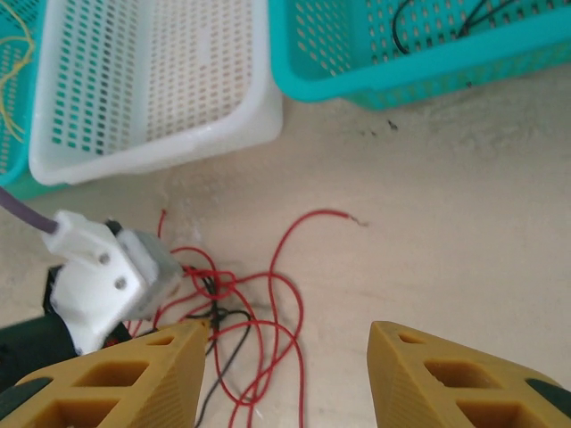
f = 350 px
Prompt: What's the camera's distance to the spot at pixel (191, 100)? Roughly is fine.
Response: 395 millimeters

Prompt: Find the real distance, not the image one, between the spot at pixel (191, 100) and the spot at pixel (45, 384). Roughly is fine.
Response: 372 millimeters

Prompt: At what distance from the camera does the spot at pixel (361, 121) appear? Roughly is fine.
Response: 306 millimeters

Prompt: What's the distance to the spot at pixel (45, 384) from the camera position? Roughly is fine.
Response: 63 millimeters

Prompt: For the spot at pixel (546, 155) and the spot at pixel (305, 107), which is farther from the camera?
Response: The spot at pixel (305, 107)

